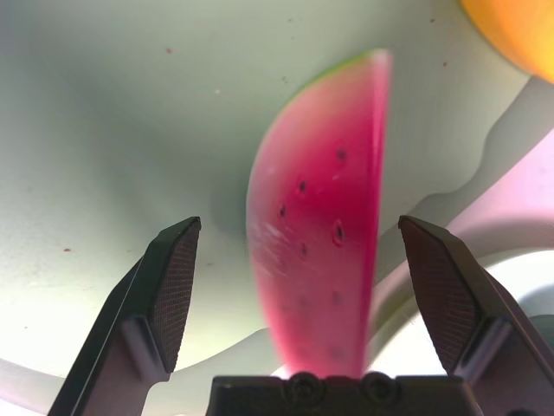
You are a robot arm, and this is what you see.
What's the camera's distance to the surface at [474, 49] (m)? No need to be exact. Leave out the unit. Answer: 0.14
What's the camera's distance to the surface at [551, 239] (m)? No need to be exact. Leave out the unit. Answer: 0.19
What's the camera's distance to the surface at [294, 88] (m)? No need to be exact. Leave out the unit. Answer: 0.13
What's the camera's distance to the surface at [64, 129] (m)? No need to be exact. Leave out the unit. Answer: 0.12
What's the camera's distance to the surface at [401, 149] (m)? No need to be exact. Leave out the unit. Answer: 0.15
What's the camera's distance to the surface at [280, 81] (m)? No need to be exact. Leave out the unit. Answer: 0.13
